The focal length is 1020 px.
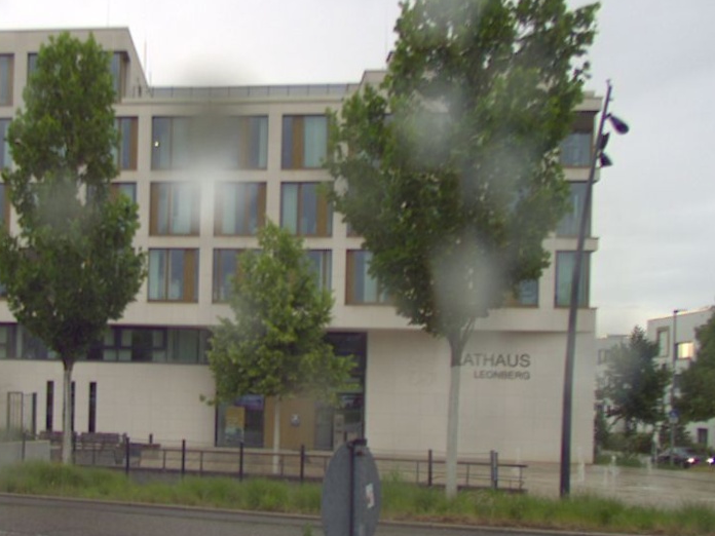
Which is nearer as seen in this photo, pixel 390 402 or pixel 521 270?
pixel 521 270

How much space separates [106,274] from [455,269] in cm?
594

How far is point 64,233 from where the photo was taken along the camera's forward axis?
57.0 feet

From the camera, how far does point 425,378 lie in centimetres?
5322

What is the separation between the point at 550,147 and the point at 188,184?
3719cm

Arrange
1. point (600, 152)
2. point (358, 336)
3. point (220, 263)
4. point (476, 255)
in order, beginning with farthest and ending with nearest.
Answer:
point (358, 336)
point (220, 263)
point (600, 152)
point (476, 255)

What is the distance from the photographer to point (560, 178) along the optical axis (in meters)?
16.6

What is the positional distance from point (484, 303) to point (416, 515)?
3.43 meters

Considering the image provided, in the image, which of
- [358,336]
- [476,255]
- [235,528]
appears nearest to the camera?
[235,528]

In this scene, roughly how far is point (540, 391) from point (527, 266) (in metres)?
38.3

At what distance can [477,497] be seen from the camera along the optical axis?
13.1 meters

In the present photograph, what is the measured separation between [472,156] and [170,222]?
38.4 meters

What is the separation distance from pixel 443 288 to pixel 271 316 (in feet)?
41.6

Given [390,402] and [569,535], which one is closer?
[569,535]

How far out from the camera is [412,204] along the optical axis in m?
15.3

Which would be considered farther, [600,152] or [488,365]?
[488,365]

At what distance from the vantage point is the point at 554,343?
173 ft

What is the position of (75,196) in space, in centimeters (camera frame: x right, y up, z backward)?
(-482, 127, -1746)

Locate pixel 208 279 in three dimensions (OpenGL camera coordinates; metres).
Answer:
(-7.31, -0.47, -51.10)

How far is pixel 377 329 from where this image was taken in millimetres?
51606

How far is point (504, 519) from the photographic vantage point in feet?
43.1

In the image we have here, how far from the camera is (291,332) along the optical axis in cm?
2776

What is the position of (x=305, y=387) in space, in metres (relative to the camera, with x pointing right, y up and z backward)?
(-1.39, -3.12, -28.16)
